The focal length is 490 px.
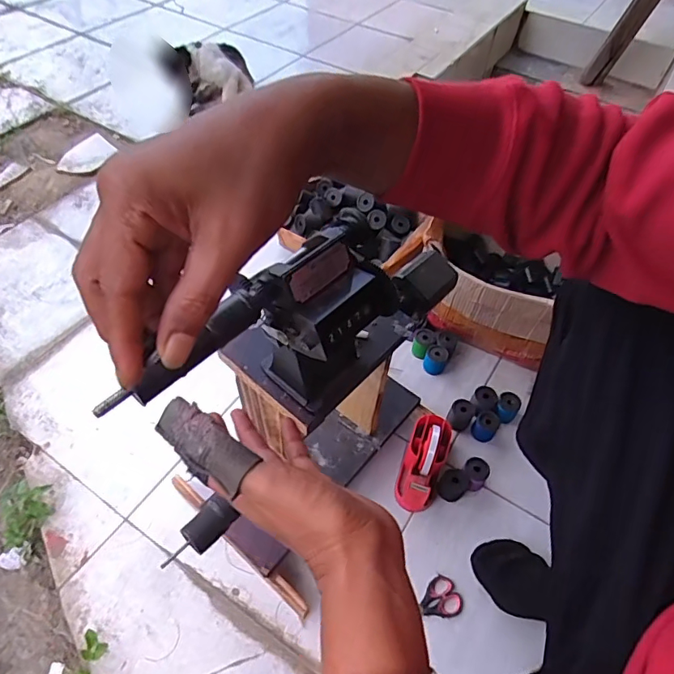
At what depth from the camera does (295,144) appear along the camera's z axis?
0.755ft

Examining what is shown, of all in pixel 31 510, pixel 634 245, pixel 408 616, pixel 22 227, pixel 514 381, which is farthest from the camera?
pixel 22 227

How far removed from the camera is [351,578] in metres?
0.28

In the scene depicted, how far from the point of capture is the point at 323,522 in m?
0.29

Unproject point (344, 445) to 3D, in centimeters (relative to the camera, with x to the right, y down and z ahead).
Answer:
(1.3, 19.0, 84.8)

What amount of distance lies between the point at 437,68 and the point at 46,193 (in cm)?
140.6

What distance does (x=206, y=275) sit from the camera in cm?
23.3

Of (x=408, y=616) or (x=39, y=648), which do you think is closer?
(x=408, y=616)

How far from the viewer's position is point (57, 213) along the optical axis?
1.30 meters

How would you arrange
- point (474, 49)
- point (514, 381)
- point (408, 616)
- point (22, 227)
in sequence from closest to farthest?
1. point (408, 616)
2. point (514, 381)
3. point (22, 227)
4. point (474, 49)

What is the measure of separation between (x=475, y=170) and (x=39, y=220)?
132.3 centimetres

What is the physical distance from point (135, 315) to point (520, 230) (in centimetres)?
26.8

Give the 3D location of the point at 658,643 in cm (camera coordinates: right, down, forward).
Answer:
(23.3, 22.3, 35.4)

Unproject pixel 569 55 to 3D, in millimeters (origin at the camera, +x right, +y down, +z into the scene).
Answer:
(1067, -1289, 2229)

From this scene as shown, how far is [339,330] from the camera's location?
1.408 feet

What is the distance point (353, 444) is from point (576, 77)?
2.21m

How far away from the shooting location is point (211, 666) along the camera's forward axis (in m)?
0.70

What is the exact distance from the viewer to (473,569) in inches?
30.83

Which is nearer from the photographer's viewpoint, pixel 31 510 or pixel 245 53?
pixel 31 510

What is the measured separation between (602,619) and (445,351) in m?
0.62

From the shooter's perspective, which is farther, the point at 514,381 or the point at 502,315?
the point at 514,381

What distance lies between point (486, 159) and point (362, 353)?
30.3cm

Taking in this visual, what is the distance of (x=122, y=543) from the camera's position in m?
0.79
